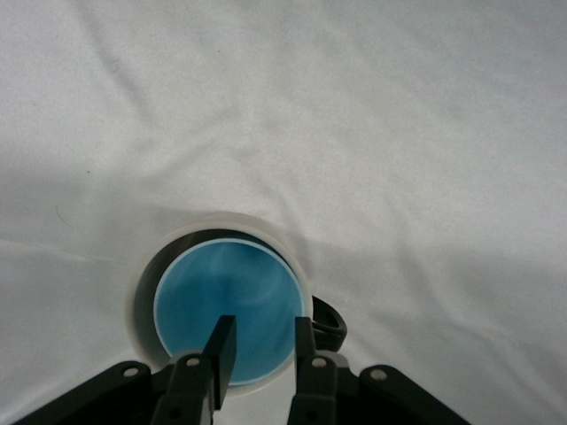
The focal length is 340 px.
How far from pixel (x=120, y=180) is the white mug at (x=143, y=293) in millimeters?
107 mm
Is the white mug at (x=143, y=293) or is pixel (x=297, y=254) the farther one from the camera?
Pixel (x=297, y=254)
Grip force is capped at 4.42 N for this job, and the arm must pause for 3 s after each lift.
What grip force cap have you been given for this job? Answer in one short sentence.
My grip force is capped at 4.42 N.
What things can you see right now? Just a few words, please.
A mug with a blue cup-like insert, white cloth, black gripper fingers.
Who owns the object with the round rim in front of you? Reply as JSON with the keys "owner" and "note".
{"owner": null, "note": "I can't tell who owns it from the photo."}
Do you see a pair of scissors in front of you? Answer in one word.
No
